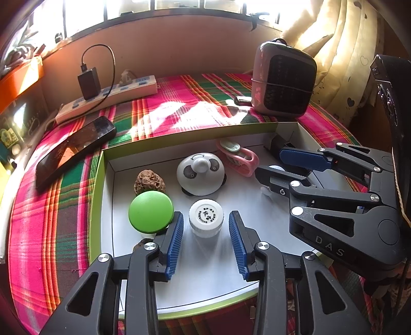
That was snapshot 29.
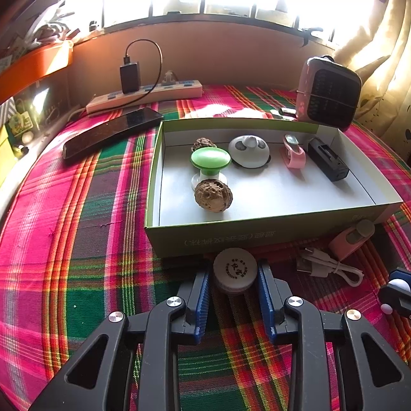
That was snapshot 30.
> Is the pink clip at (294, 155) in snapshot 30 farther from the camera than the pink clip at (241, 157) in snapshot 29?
Yes.
